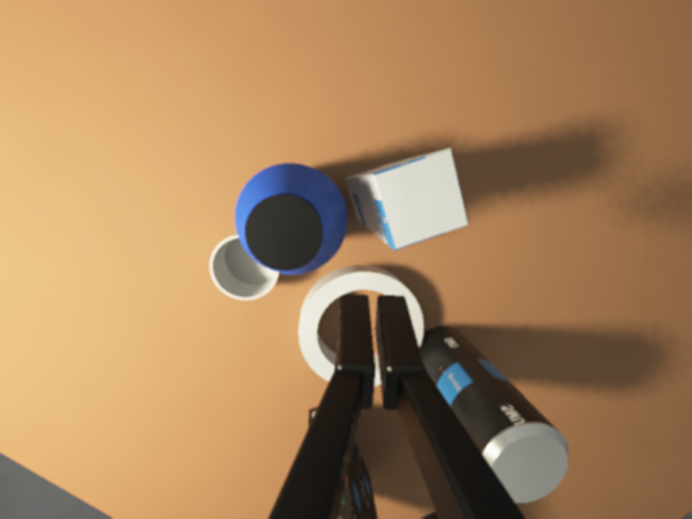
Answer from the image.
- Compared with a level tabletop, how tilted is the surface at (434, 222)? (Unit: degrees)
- 0 degrees
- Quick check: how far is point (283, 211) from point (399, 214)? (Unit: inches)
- 1.9 inches
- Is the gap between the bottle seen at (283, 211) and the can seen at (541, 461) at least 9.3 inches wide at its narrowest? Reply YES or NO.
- NO
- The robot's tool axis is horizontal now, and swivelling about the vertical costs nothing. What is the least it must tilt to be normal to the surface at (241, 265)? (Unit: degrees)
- 90 degrees
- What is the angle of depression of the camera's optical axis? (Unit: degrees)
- 76 degrees
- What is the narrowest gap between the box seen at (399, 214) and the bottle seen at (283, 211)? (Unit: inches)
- 0.5 inches
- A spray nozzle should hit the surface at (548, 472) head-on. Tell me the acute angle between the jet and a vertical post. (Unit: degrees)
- 0 degrees
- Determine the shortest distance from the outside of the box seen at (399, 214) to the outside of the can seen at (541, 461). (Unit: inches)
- 4.6 inches
